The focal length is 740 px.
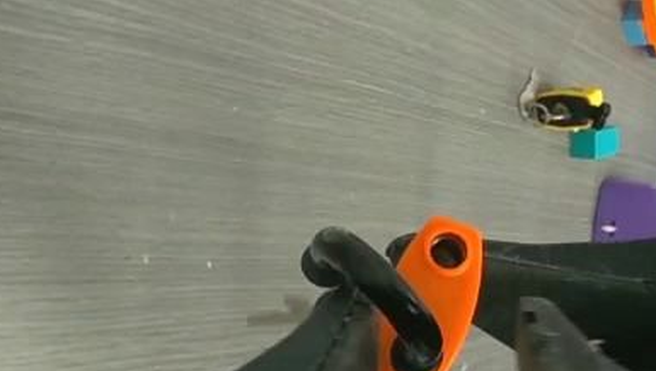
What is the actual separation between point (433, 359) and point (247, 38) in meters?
0.263

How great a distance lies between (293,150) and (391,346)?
0.871ft

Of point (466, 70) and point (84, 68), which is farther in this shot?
point (466, 70)

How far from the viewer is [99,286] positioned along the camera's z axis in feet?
1.121

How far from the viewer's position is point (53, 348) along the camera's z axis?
33.0 cm

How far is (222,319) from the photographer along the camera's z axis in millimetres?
389

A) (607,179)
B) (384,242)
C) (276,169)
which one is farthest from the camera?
(607,179)

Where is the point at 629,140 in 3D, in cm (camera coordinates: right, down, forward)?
(31.7, -4.9, 73.6)

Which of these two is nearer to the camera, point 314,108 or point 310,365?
point 310,365

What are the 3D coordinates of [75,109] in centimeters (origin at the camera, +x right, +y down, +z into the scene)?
(-10.1, -3.1, 32.9)

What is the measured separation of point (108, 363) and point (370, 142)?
19.5 centimetres

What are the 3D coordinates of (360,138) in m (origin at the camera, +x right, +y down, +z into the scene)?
(0.021, -0.028, 0.448)

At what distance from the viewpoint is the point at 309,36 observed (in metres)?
0.415

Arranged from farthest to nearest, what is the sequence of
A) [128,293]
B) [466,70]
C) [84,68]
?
[466,70] → [128,293] → [84,68]

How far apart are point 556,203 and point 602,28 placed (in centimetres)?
17.7

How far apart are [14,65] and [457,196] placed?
0.306m

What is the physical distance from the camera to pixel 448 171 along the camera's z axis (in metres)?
0.514

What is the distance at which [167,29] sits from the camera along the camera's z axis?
1.165 ft

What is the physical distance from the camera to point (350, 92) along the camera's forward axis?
439 millimetres

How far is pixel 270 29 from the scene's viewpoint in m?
0.394

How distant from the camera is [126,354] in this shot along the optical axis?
13.92 inches

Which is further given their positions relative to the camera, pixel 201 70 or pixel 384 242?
pixel 384 242

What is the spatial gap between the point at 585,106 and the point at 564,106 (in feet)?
0.053
